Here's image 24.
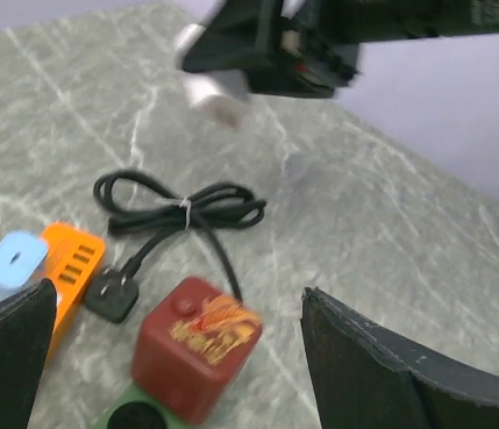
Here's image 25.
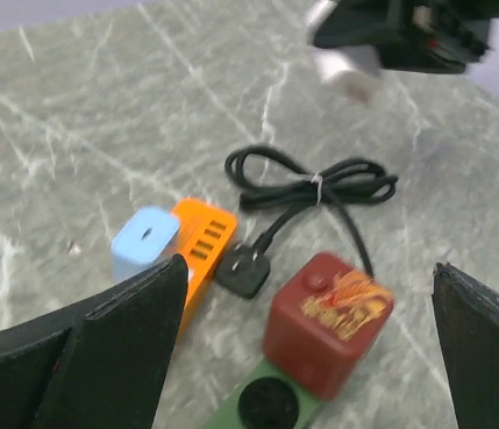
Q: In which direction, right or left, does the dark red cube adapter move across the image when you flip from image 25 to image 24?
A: left
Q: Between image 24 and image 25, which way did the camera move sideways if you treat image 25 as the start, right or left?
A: right
